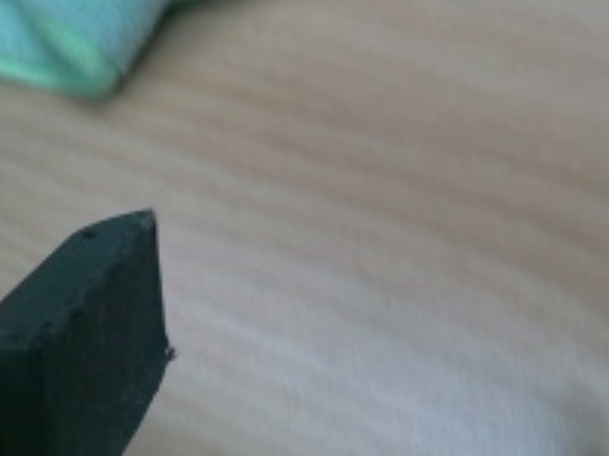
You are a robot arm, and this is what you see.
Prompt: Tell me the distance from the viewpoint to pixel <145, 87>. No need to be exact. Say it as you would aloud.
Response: Nineteen centimetres.

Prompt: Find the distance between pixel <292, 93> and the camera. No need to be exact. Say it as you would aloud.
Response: Eighteen centimetres.

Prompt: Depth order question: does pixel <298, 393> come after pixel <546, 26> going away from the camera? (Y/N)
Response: N.

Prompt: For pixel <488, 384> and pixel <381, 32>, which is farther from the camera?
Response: Pixel <381, 32>.

